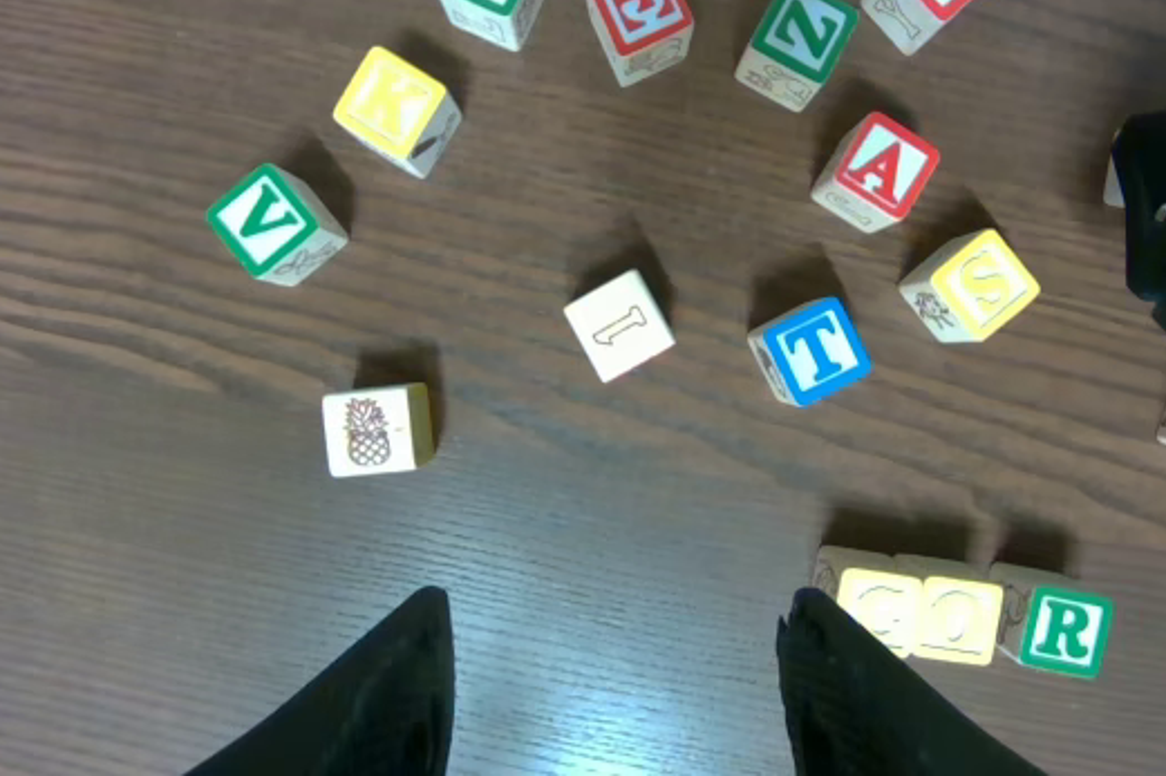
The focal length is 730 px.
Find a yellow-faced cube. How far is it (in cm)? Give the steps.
Location: (972, 287)
Edges: (940, 251), (1001, 328)
Span in pixels = √((1001 - 940)² + (328 - 251)²) = 98 px
Real span ≈ 3.5 cm
Distance = focal length × real span / span in pixels = 730 × 3.5 / 98 = 26.1 cm
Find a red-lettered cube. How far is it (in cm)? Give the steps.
Location: (882, 164)
Edges: (848, 220), (905, 129)
Span in pixels = √((905 - 848)² + (220 - 129)²) = 107 px
Real span ≈ 3.7 cm
Distance = focal length × real span / span in pixels = 730 × 3.7 / 107 = 25.2 cm
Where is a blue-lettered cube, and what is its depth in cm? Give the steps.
Location: (809, 347)
Edges: (790, 312), (831, 394)
Span in pixels = √((831 - 790)² + (394 - 312)²) = 92 px
Real span ≈ 3.2 cm
Distance = focal length × real span / span in pixels = 730 × 3.2 / 92 = 25.4 cm
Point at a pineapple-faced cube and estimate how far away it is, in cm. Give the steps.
Location: (374, 419)
Edges: (325, 437), (429, 425)
Span in pixels = √((429 - 325)² + (437 - 425)²) = 105 px
Real span ≈ 3.6 cm
Distance = focal length × real span / span in pixels = 730 × 3.6 / 105 = 25.0 cm
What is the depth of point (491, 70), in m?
0.282
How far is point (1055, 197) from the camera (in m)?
0.286
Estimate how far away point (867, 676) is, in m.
0.070
